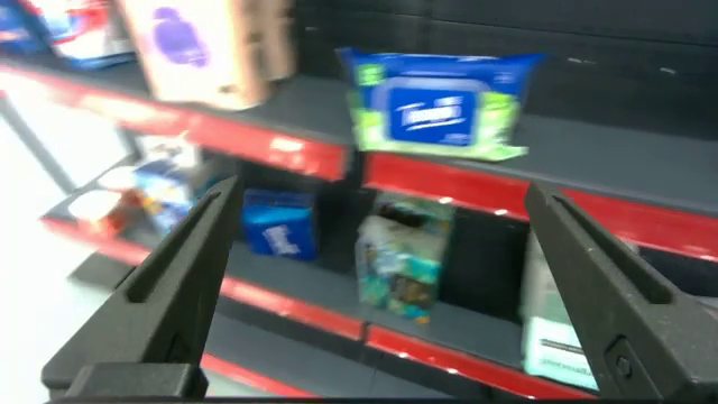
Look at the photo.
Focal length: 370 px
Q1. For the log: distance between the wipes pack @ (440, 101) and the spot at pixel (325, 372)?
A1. The real-world distance between the wipes pack @ (440, 101) and the spot at pixel (325, 372) is approximately 82 centimeters.

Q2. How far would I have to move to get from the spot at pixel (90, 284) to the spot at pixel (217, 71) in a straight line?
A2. The real-world distance between the spot at pixel (90, 284) and the spot at pixel (217, 71) is approximately 137 centimeters.

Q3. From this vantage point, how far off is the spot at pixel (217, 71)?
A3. The camera sees the spot at pixel (217, 71) at a depth of 44 centimeters.

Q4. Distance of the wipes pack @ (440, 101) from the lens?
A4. Judging by eye, the wipes pack @ (440, 101) is 38 centimeters from the camera.

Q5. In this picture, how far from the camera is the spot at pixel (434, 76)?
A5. Along the camera's viewing axis, the spot at pixel (434, 76) is 38 centimeters out.

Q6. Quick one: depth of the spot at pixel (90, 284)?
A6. The z-distance from the camera to the spot at pixel (90, 284) is 141 centimeters.

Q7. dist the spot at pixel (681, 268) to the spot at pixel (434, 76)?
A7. A string stretched from the spot at pixel (681, 268) to the spot at pixel (434, 76) would measure 72 centimeters.

